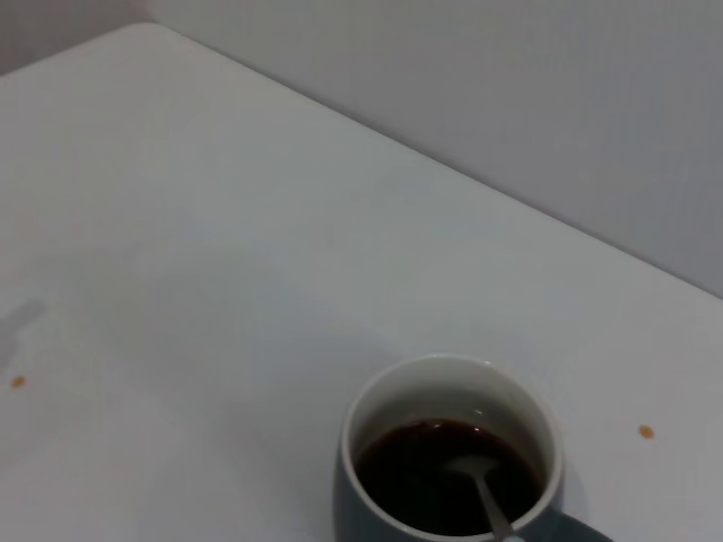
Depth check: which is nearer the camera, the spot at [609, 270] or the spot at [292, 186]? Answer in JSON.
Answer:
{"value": "spot at [609, 270]"}
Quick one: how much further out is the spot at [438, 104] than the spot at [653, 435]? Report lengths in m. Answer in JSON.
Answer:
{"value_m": 0.127}
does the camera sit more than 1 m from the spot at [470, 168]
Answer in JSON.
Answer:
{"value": false}
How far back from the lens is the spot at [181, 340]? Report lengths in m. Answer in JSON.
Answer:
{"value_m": 0.393}
